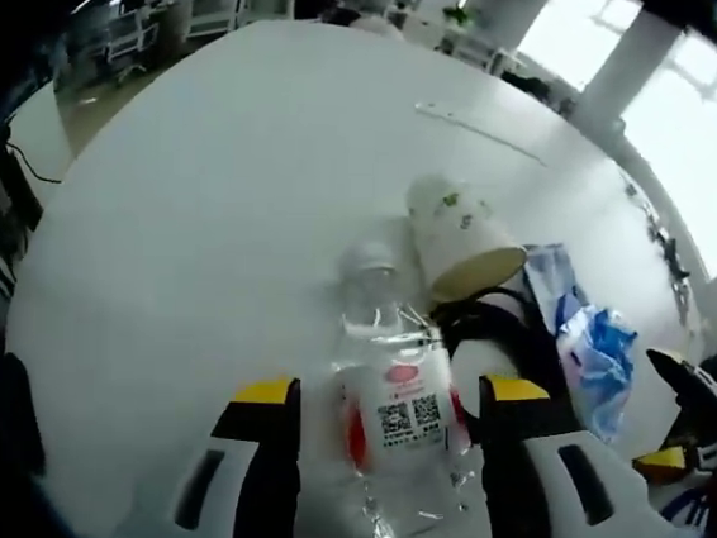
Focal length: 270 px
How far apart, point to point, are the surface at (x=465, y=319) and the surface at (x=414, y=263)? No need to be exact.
I'd say 2 inches.
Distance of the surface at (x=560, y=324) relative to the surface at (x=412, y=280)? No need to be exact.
About 5 inches, straight-line.
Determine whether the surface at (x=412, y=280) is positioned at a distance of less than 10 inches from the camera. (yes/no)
yes
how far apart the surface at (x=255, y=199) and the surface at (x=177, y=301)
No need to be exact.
Somewhere around 4 inches.
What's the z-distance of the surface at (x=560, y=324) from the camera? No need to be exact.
The camera is 7 inches from the surface at (x=560, y=324).
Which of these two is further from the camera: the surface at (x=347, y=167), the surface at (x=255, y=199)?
The surface at (x=347, y=167) sits farther back.
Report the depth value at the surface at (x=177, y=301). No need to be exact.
Roughly 6 inches.
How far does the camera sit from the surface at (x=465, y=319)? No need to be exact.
It's roughly 7 inches from the lens.
